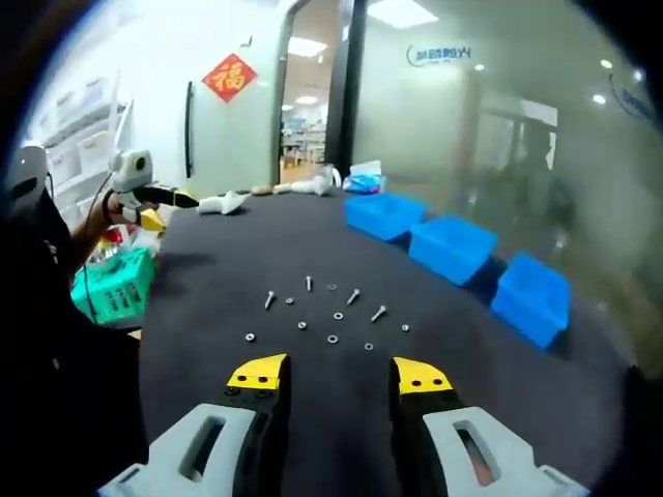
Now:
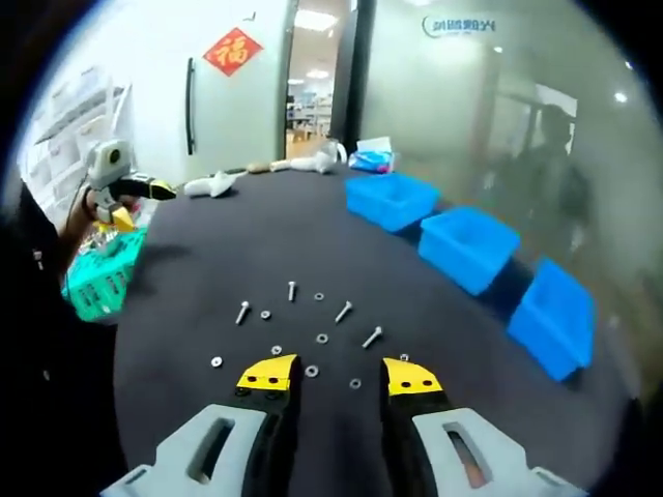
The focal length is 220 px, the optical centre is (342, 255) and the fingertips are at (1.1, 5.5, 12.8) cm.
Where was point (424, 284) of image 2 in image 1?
[416, 278]
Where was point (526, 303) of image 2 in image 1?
[504, 286]
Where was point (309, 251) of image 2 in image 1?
[318, 256]
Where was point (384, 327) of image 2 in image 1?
[387, 306]
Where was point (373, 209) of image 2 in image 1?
[369, 222]
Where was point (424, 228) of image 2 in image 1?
[413, 233]
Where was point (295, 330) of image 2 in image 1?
[314, 312]
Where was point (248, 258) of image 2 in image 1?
[266, 262]
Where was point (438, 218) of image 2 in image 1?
[426, 225]
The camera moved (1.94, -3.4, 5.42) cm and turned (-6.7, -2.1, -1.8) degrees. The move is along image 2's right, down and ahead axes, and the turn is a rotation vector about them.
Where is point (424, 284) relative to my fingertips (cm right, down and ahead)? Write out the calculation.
Same point in image 1: (416, 278)
Lens distortion: small
With the camera's turn undone = (416, 278) rotated by (6.7, 2.1, 1.8) degrees = (424, 255)
Parallax in y = 255 − 284 = -29 px
Pixels from centre = 255 − 255 = 0 px
Depth = (focal length × move down − pixels from centre × move ahead) / parallax = (220 × (-3.4) − 0 × 5.42) / (-29) = (-748 − 0) / (-29) = -748 / (-29) = 25.8 cm
Right of the camera ≈ 10.1 cm
Down from the camera ≈ 3.6 cm
Offset = (right, down, depth) − fingertips = (10.1, 3.6, 25.8) − (1.1, 5.5, 12.8) = (9.0, -1.9, 13.0) cm
Would the fingertips close on that exact spot? no
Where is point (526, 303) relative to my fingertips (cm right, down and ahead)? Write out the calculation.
Same point in image 1: (504, 286)
Lens distortion: too large to triangulate
Depth ≈ 16.7 cm
Right of the camera ≈ 19.5 cm
Down from the camera ≈ 5.1 cm
Offset = (right, down, depth) − fingertips = (19.5, 5.1, 16.7) − (1.1, 5.5, 12.8) = (18.4, -0.4, 3.9) cm
Would the fingertips close on that exact spot? no
